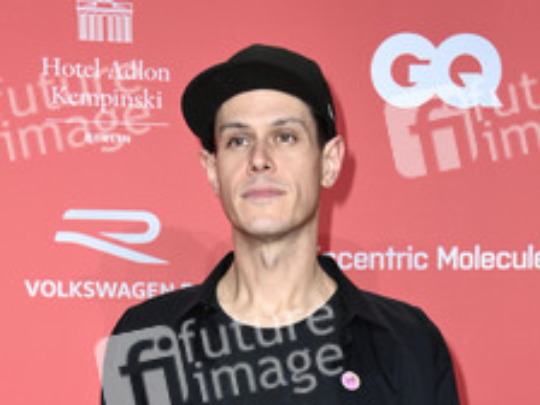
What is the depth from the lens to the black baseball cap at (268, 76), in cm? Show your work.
Edge pixels: (180, 100), (334, 101)
True size parallel to the image plane ≈ 20.4 cm
Size in pixels = √((334 - 180)² + (101 - 100)²) = 154 px
Focal length ≈ 1880 px
Distance = focal length · true size / size in pixels = 1880 · 20.4 / 154 = 249.0 cm
